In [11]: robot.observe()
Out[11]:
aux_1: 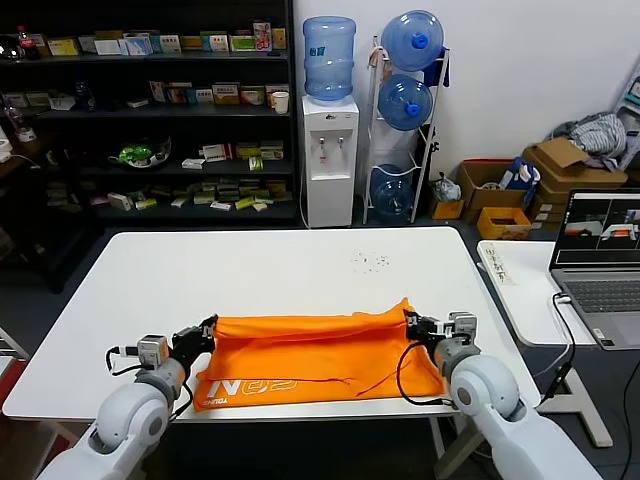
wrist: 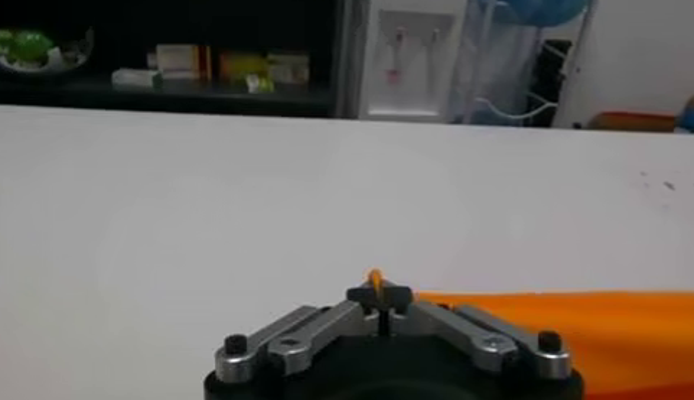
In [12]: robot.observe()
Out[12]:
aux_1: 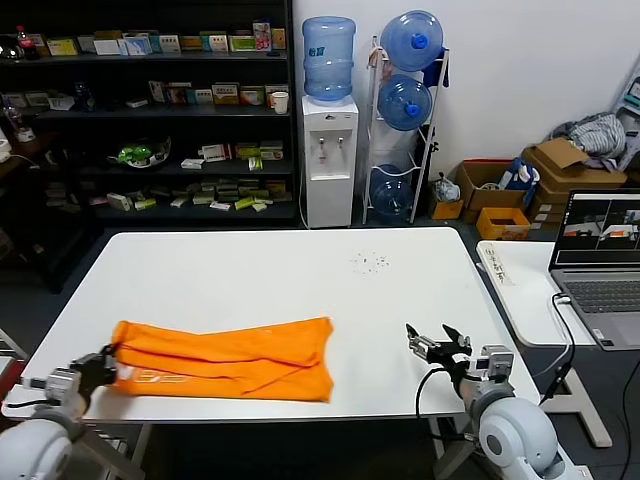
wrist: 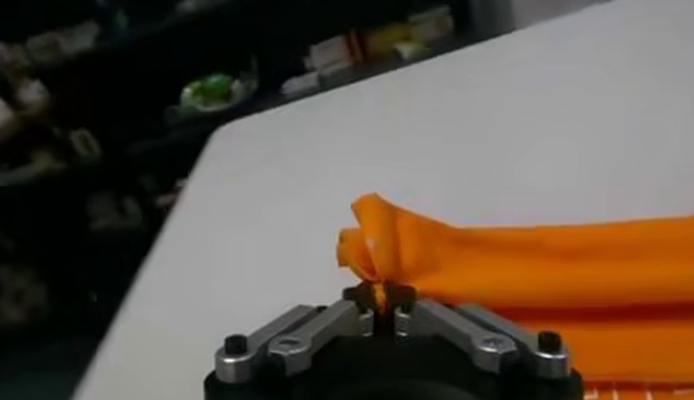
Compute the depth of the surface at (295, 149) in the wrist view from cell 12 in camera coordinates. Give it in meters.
0.54 metres

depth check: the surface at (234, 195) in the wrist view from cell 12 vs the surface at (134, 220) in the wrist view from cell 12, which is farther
the surface at (134, 220) in the wrist view from cell 12

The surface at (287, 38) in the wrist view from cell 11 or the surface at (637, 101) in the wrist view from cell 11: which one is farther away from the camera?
the surface at (637, 101) in the wrist view from cell 11

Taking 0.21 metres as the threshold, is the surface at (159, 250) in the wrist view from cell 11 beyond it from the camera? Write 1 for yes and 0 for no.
1

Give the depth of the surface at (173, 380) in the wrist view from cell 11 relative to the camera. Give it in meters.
0.28 metres

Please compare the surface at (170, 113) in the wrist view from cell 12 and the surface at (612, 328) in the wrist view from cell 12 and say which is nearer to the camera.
the surface at (612, 328) in the wrist view from cell 12

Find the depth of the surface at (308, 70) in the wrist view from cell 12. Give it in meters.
1.76 metres

